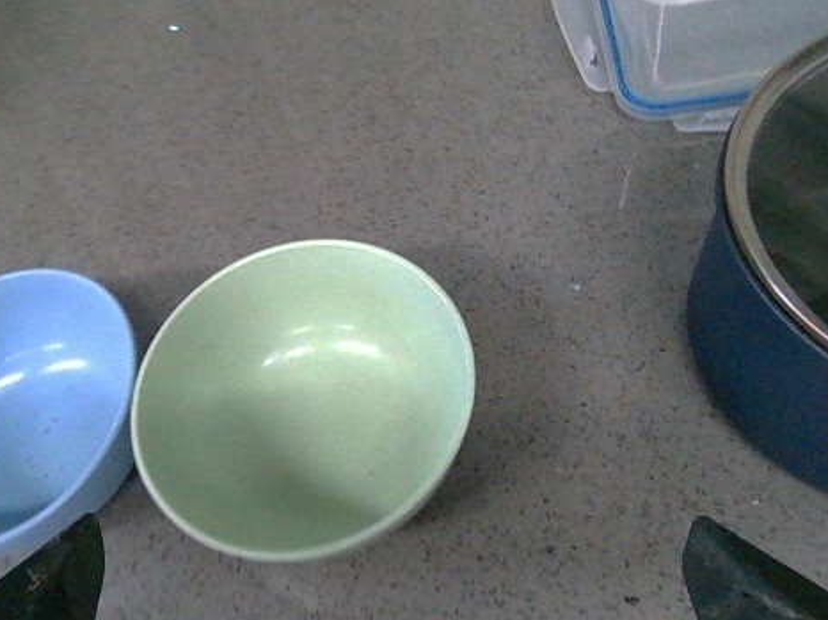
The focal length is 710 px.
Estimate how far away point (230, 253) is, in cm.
37.8
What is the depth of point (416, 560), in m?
0.28
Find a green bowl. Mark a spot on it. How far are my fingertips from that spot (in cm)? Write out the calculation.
Where the fingertips would meet: pixel (374, 533), depth ~ 10.0 cm
Green bowl: pixel (304, 397), depth ~ 32.0 cm
Ahead = object depth - fingertip depth = 32.0 - 10.0 = 22.0 cm
Right of the fingertips ~ -1.4 cm
Down from the fingertips ~ -1.2 cm
Distance = sqrt(ahead**2 + right**2 + down**2) = sqrt(22.0**2 + (-1.4)**2 + (-1.2)**2) = 22.1 cm
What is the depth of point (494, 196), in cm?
35.6
